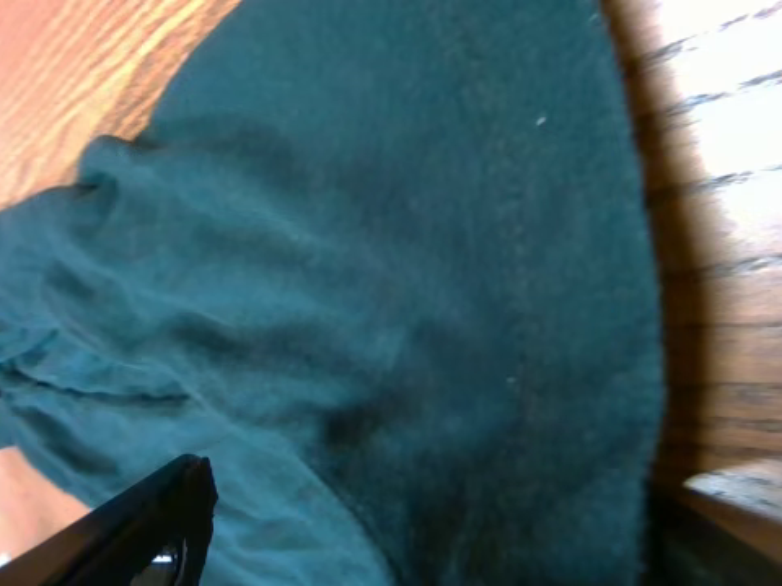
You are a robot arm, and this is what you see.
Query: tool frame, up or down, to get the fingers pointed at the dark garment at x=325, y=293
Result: up
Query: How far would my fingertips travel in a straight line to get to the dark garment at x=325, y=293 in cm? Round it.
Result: 5
